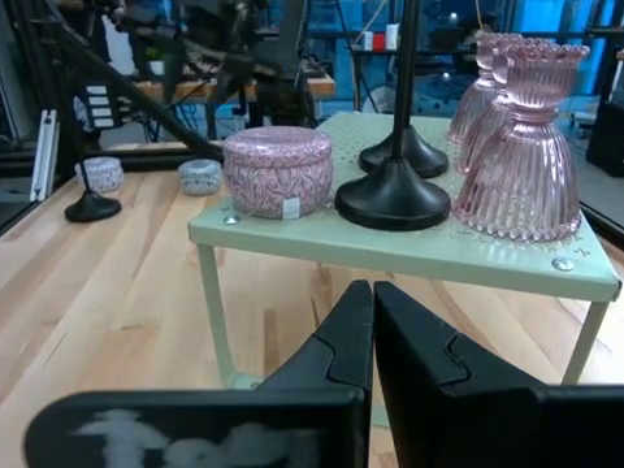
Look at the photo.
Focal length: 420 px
Say whether the point at 220,252 sits closer to the lens than the point at 479,208 does. Yes or no?
=> No
quick check: the point at 497,189 or the point at 316,381 closer to cam?
=> point at 316,381
From the camera's point of view, is the point at 276,150 or the point at 90,300 farther away?
=> point at 90,300
Please tell me the depth of the point at 618,63 as seen from the camera. Measure in m. Just the number.
=> 3.279
Distance of the point at 479,208 relative to the point at 220,252? Measure in m. Just the number.
=> 0.326
